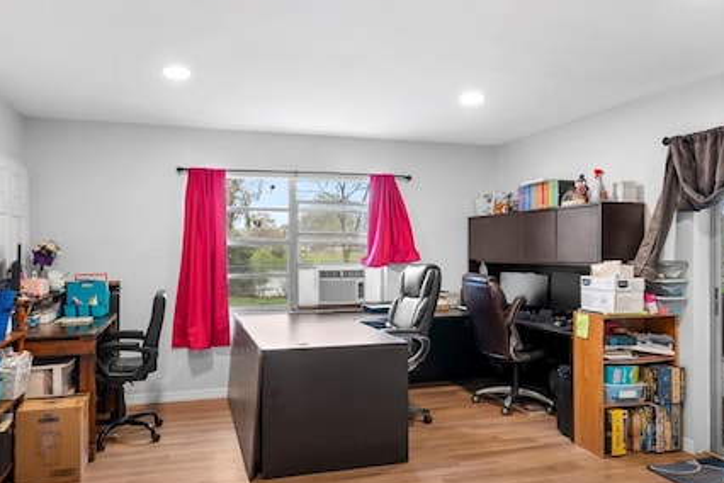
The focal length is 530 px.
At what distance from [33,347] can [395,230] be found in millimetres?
3222

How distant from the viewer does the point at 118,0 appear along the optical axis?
2.31 metres

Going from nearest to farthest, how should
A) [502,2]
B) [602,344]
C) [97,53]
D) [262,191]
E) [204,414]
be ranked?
[502,2] < [97,53] < [602,344] < [204,414] < [262,191]

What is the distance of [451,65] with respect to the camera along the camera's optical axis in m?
3.19

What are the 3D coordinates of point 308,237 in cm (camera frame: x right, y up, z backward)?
(-53, 4, -513)

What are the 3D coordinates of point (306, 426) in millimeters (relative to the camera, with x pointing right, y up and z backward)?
(-324, -1074, -3037)

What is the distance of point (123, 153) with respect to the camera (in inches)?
177

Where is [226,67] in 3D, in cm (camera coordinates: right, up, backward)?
(-81, 103, -314)

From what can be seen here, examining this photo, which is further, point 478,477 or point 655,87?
point 655,87

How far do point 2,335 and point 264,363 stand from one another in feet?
4.53

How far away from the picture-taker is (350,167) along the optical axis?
518 centimetres

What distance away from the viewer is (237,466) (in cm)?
316

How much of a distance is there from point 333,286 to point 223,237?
3.74 feet

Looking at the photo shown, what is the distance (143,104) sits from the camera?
12.8 feet

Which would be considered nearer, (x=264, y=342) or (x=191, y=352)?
(x=264, y=342)

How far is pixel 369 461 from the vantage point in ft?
10.3

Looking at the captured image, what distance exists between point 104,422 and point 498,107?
380 centimetres

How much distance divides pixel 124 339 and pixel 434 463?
255 centimetres

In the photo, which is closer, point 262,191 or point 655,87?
point 655,87

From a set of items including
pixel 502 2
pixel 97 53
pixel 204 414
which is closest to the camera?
pixel 502 2

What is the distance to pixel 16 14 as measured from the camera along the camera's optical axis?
7.94ft

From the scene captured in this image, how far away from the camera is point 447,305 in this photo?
528cm

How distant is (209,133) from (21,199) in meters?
1.60
